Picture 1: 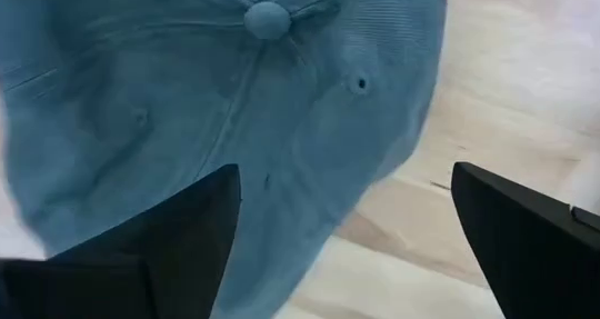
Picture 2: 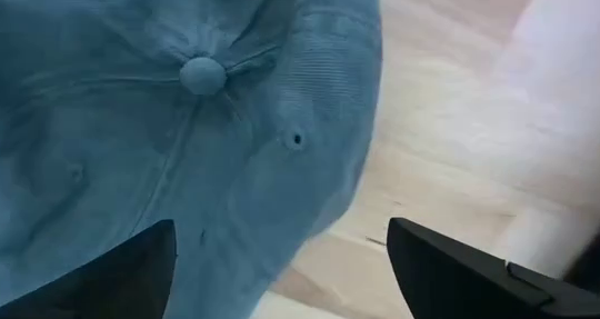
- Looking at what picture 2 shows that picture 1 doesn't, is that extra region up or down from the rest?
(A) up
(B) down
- A
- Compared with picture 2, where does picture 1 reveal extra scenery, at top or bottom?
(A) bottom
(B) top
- A
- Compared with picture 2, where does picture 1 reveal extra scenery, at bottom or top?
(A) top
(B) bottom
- B
